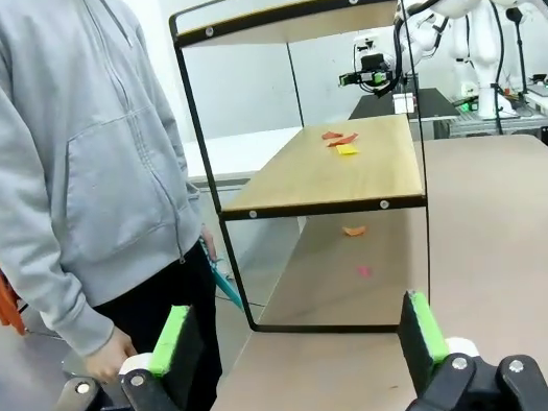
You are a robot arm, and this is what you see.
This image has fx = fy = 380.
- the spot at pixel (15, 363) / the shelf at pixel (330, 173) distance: 204.9 cm
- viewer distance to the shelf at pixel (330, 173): 41.2 cm
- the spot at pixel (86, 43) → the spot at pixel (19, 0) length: 12.8 cm
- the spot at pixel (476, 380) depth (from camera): 8.5 cm
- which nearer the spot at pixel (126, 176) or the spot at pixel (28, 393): the spot at pixel (126, 176)
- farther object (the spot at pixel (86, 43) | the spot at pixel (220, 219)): the spot at pixel (86, 43)
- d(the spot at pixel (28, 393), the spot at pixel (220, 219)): 171.2 cm
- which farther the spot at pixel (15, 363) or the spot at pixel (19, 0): the spot at pixel (15, 363)
